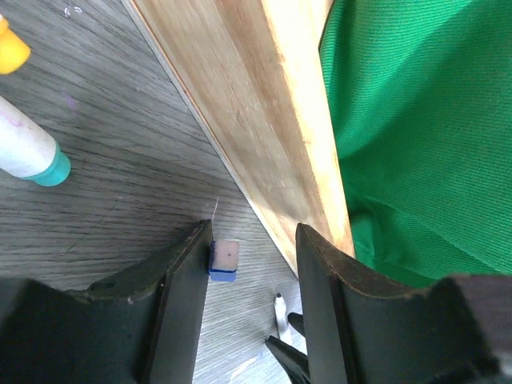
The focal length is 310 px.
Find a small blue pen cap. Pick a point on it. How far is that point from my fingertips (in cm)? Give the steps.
Where the fingertips would meet: at (251, 228), depth: about 14.9 cm
Small blue pen cap: at (225, 261), depth: about 13.9 cm
Forward = object depth - fingertip depth = 13.9 - 14.9 = -1.0 cm
Right of the fingertips: about -1.2 cm
Down from the fingertips: about 1.3 cm
Straight-line distance = sqrt(forward^2 + right^2 + down^2) = sqrt((-1.0)^2 + (-1.2)^2 + 1.3^2) = 2.0 cm
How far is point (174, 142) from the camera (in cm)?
12.2
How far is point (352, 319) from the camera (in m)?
0.06
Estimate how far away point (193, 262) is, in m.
0.11
